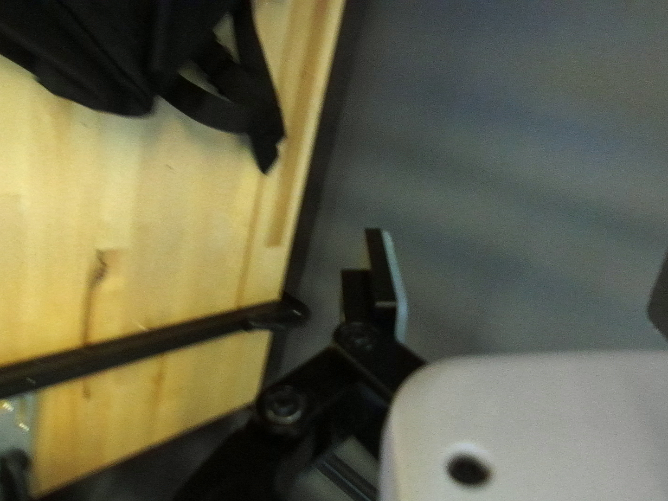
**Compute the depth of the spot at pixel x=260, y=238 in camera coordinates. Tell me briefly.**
It's about 56.1 cm away.

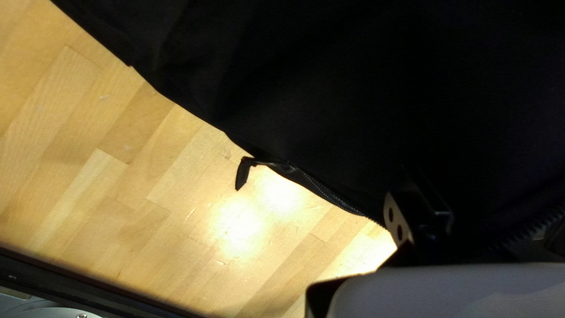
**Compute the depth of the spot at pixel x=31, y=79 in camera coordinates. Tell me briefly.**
It's about 25.5 cm away.

